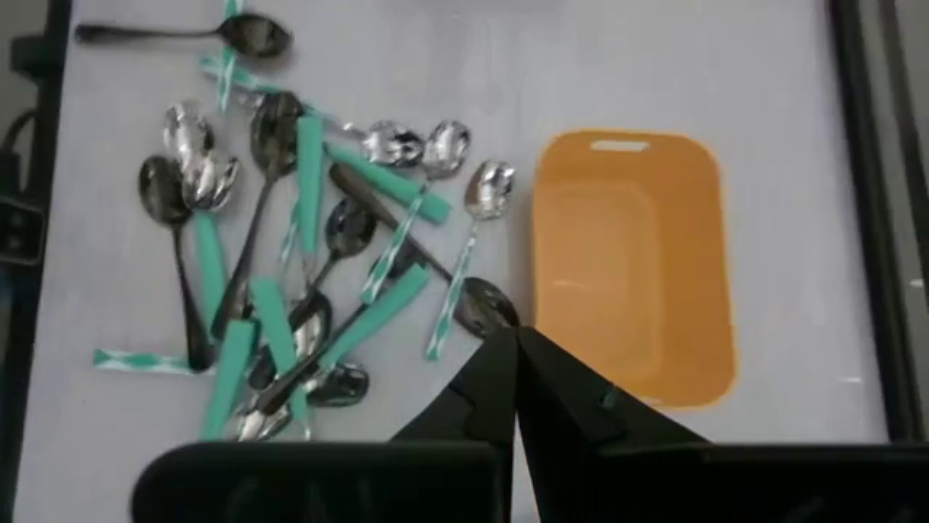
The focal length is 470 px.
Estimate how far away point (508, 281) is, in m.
0.405
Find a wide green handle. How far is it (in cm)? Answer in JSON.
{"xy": [388, 182], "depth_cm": 39.2}
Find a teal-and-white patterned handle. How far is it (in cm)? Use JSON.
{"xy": [443, 326], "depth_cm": 38.6}
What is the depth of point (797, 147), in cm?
46.2
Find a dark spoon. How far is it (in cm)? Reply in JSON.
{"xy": [259, 38], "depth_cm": 39.0}
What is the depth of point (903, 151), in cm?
45.8
